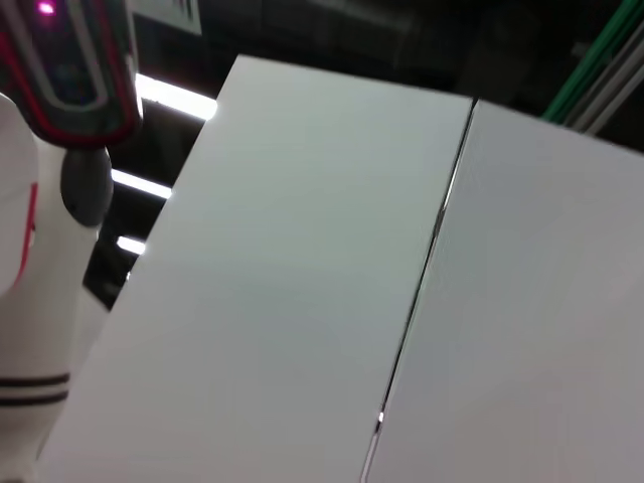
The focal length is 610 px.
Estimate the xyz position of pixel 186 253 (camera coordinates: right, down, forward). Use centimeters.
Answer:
(-19.4, 1.3, 83.0)

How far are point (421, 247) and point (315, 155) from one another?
0.202 metres

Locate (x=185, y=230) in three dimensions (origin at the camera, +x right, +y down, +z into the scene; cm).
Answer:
(-19.8, -1.7, 84.3)

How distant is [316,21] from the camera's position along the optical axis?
2865 mm

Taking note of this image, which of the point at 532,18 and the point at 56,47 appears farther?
the point at 532,18

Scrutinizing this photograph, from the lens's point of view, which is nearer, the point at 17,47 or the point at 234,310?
the point at 17,47

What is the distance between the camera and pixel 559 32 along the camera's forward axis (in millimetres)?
2524

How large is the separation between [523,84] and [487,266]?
221.9 cm

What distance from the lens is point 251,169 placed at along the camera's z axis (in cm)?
87.3

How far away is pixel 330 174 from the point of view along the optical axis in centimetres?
86.3

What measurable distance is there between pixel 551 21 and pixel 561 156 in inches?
74.91

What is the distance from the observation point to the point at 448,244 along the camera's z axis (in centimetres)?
82.4

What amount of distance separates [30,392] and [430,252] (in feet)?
1.764

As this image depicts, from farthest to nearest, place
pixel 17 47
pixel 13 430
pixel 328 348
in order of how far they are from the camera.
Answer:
pixel 328 348, pixel 13 430, pixel 17 47

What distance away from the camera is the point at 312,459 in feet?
2.380

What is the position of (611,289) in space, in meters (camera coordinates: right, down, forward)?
(0.372, 0.061, 0.810)

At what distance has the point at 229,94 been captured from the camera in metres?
0.927

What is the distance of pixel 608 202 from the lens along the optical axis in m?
0.846

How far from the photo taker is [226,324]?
0.790 m

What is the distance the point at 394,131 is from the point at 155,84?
2911 mm

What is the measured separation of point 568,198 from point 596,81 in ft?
6.109

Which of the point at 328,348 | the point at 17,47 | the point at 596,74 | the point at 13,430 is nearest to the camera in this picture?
the point at 17,47

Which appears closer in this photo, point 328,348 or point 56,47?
point 56,47
